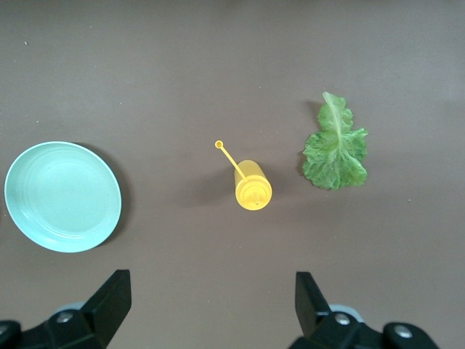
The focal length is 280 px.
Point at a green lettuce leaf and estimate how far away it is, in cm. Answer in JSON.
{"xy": [335, 152], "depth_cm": 47.7}
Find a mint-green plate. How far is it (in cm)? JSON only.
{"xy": [63, 194], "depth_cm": 50.0}
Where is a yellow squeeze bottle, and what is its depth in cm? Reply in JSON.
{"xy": [254, 192], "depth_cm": 35.5}
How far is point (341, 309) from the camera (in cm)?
55.6
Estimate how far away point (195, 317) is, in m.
0.558
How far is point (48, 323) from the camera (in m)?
0.102
